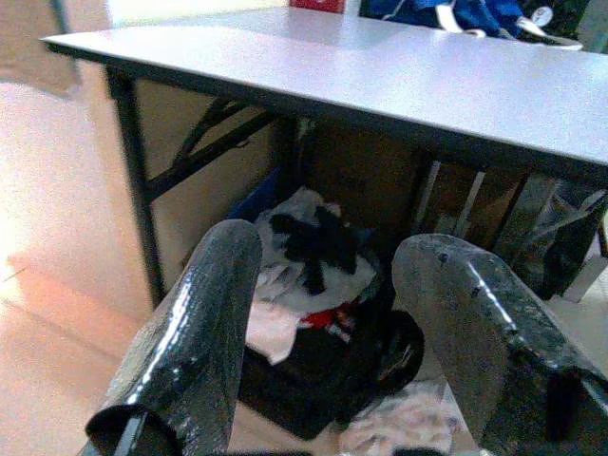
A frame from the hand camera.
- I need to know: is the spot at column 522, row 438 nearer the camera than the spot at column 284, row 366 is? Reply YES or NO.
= YES
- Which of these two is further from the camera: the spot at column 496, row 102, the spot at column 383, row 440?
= spot at column 383, row 440
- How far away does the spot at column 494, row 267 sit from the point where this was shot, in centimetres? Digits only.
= 7.3
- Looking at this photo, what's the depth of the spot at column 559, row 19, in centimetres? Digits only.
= 102.2
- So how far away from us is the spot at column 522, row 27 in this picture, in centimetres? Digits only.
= 94.6
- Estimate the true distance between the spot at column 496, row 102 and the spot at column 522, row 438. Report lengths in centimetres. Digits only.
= 40.6
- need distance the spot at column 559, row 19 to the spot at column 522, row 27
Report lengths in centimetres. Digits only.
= 17.0
